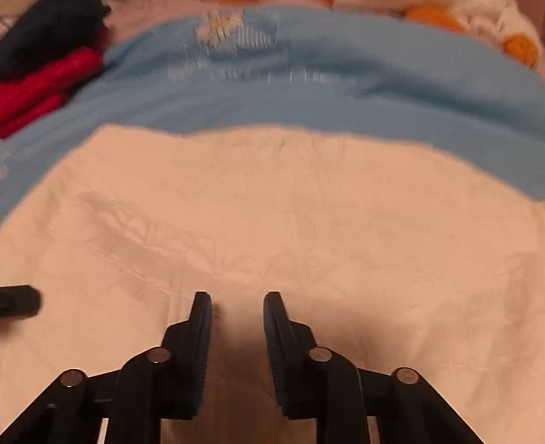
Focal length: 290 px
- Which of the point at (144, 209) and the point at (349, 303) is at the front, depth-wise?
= point at (349, 303)
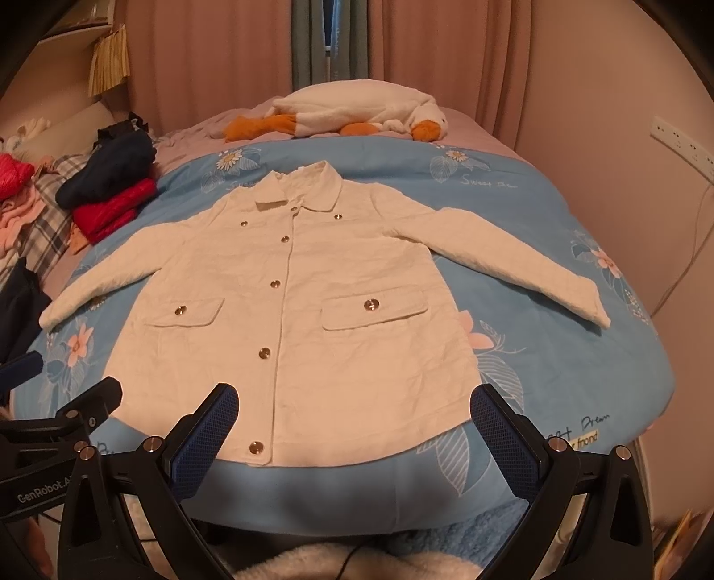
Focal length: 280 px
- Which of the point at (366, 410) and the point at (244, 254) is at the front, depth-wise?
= point at (366, 410)
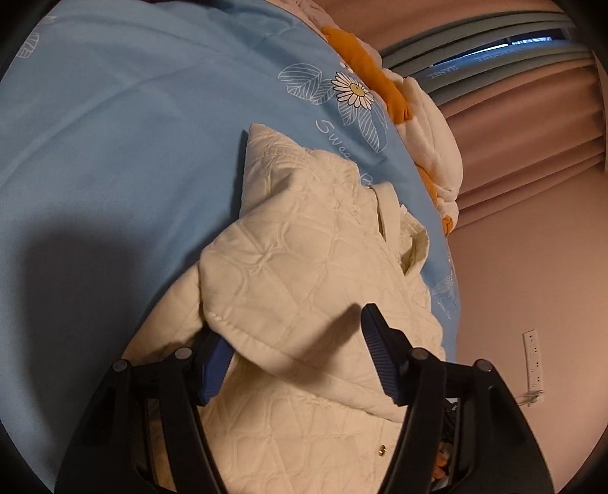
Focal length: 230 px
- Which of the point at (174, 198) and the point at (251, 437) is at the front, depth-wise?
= point at (251, 437)
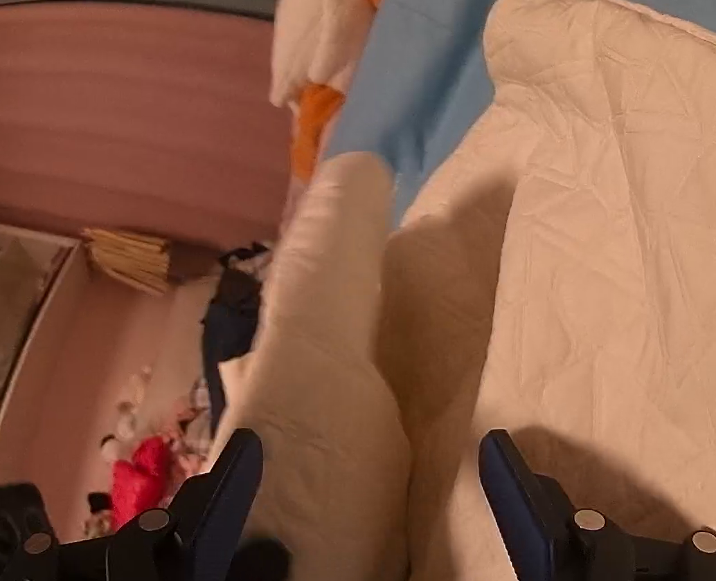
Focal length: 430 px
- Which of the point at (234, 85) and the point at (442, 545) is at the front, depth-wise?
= point at (442, 545)
